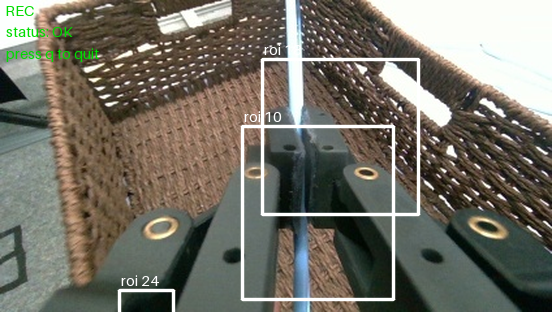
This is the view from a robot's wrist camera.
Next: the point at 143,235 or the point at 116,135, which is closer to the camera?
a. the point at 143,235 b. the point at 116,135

a. the point at 143,235

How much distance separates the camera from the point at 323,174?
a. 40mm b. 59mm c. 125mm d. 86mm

d. 86mm

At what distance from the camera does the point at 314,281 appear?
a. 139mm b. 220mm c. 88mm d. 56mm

b. 220mm

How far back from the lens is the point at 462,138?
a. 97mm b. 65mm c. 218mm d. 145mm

c. 218mm

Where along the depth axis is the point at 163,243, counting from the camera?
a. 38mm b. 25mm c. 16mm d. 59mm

d. 59mm

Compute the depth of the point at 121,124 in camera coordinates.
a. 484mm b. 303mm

b. 303mm

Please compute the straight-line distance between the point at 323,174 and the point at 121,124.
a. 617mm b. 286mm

b. 286mm

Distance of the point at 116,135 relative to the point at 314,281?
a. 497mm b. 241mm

b. 241mm

